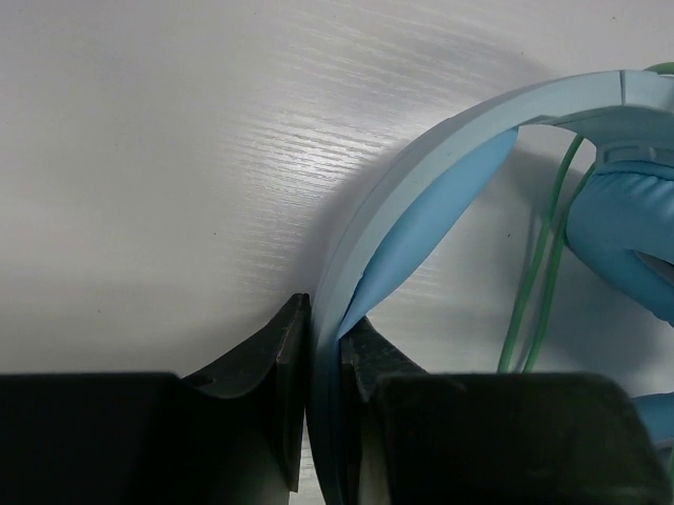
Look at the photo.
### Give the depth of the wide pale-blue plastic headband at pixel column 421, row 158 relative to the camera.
Its depth is about 0.102 meters.

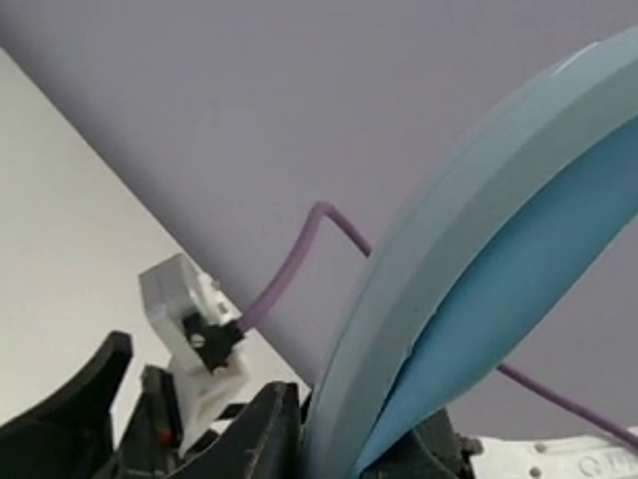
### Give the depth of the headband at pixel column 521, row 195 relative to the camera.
Its depth is about 0.104 meters.

